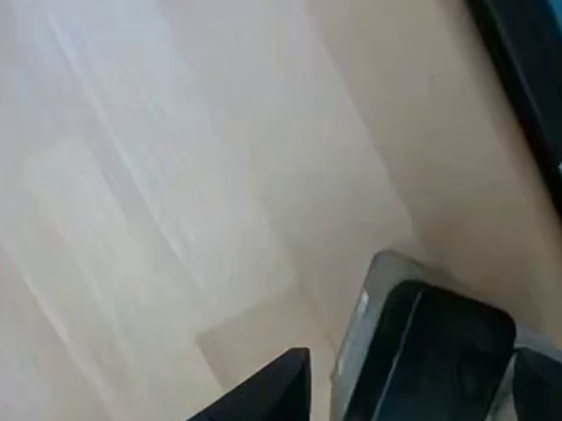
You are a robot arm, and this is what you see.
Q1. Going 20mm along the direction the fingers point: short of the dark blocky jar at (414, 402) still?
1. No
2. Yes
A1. 1.

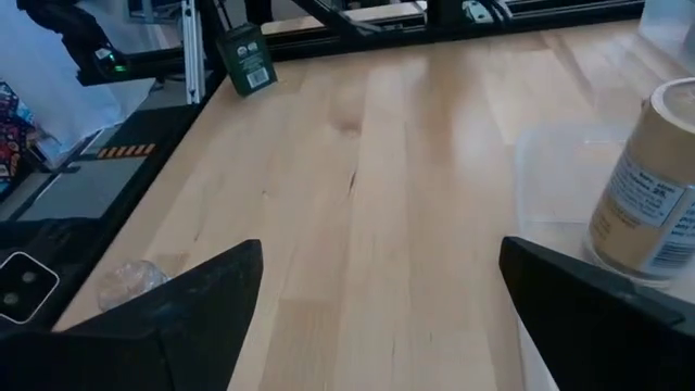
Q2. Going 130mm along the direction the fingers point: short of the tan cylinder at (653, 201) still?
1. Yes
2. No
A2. 2.

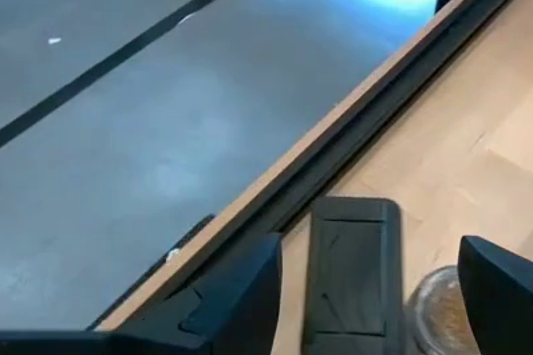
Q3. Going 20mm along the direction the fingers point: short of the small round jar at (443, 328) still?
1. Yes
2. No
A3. 1.

